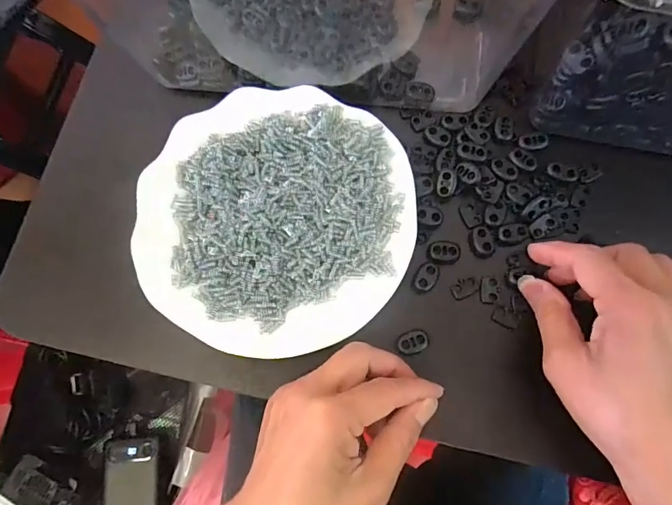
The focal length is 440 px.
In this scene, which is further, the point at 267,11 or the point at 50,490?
the point at 50,490

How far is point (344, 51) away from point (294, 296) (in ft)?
0.60

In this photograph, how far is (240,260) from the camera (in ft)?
0.94

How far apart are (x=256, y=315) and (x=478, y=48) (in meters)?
0.26

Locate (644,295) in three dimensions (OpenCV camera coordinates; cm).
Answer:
(15.5, 2.2, 22.1)

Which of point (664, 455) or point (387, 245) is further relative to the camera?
point (387, 245)

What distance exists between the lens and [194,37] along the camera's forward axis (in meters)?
0.33

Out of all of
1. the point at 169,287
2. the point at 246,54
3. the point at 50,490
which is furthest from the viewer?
the point at 50,490

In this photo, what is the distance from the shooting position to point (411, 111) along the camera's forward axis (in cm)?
33.0

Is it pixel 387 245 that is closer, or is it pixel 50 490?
pixel 387 245

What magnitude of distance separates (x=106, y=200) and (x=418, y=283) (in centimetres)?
29.1

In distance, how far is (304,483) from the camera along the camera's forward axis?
0.21 metres

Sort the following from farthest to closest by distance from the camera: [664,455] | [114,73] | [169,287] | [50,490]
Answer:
[50,490], [114,73], [169,287], [664,455]

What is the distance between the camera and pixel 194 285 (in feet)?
0.94

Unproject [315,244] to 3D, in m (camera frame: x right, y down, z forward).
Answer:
(-0.013, -0.005, 0.292)

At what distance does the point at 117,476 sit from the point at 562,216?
0.57m

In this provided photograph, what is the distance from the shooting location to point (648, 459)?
210 millimetres

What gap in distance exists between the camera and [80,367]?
1.798 ft

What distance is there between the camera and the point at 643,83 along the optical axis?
244mm

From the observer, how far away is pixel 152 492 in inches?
21.25

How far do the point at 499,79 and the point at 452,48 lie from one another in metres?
0.04

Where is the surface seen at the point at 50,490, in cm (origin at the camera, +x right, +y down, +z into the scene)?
(-32.3, 26.9, 49.6)

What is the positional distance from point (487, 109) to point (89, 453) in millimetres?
593
